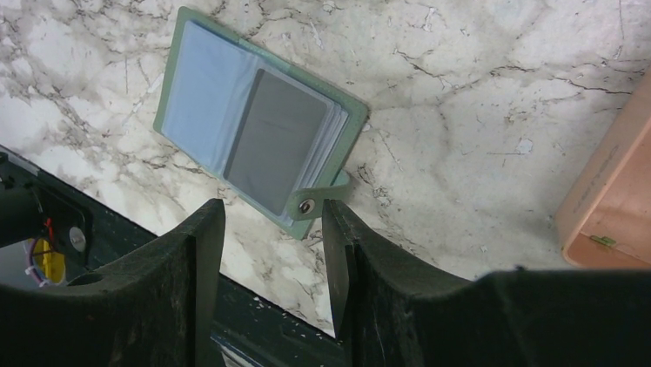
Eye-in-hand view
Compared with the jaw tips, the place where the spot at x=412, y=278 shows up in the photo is lower.
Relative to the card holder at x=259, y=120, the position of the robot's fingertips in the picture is lower.
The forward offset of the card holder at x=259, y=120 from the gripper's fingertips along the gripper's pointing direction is 10.1 centimetres.
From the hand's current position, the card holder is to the left.
